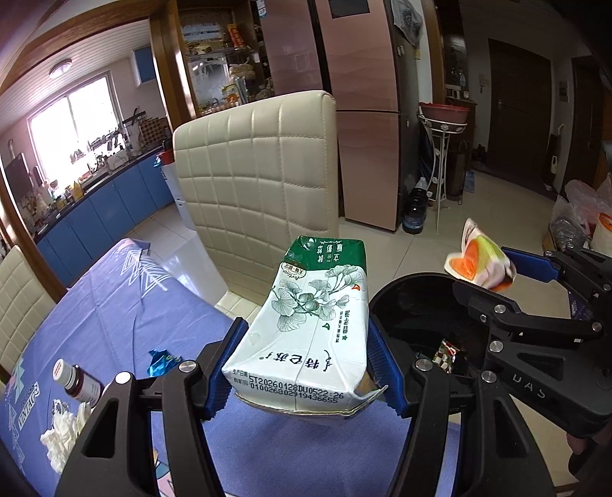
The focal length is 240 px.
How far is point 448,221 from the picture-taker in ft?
5.09

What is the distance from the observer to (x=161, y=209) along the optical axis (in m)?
2.70

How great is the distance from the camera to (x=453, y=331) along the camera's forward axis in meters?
0.37

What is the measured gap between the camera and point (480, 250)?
135mm

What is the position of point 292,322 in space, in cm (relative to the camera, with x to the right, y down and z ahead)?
(-0.6, 2.9, 10.6)

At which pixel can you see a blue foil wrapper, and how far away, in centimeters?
(163,361), 17.7 centimeters

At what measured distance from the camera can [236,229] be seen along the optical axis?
478mm

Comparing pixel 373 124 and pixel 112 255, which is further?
pixel 373 124

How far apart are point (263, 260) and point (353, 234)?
1.20 m

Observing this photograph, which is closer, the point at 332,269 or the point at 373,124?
the point at 332,269

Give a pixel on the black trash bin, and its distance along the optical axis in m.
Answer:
(413,290), 0.356 m

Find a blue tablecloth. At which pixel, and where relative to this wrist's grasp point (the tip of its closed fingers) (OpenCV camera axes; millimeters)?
[114, 313], offset (-313, 53, 151)

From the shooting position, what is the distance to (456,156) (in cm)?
148.7

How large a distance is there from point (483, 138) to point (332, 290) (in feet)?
13.29

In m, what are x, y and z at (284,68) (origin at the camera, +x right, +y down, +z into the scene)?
(-0.144, -1.230, 1.138)

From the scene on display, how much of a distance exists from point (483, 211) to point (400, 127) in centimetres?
121.5

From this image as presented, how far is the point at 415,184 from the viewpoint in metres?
1.66

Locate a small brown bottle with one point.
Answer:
(78, 382)

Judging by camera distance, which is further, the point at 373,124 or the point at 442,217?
the point at 442,217

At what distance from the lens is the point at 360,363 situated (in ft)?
0.27

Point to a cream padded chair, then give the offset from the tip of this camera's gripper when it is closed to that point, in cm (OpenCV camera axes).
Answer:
(256,168), offset (-8.0, -18.2, 22.2)

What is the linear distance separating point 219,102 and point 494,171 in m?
3.33
